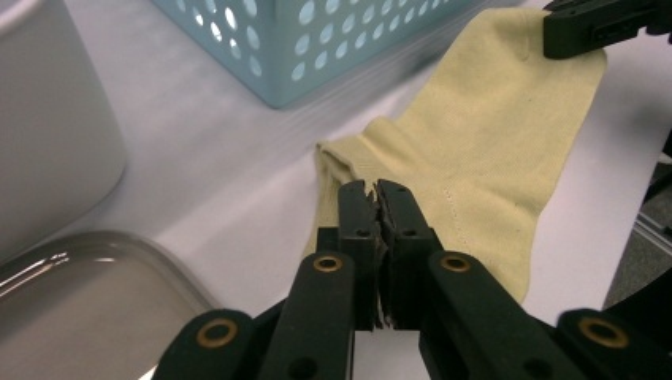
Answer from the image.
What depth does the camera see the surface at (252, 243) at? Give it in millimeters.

Around 139 millimeters.

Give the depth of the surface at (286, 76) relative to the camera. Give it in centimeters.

Around 15.9 centimeters.

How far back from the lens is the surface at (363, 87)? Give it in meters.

Around 0.198 meters.

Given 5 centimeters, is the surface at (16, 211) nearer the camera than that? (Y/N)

N.

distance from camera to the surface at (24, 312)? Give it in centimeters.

Around 11.1 centimeters.

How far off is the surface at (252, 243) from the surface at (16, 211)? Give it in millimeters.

Around 74 millimeters.

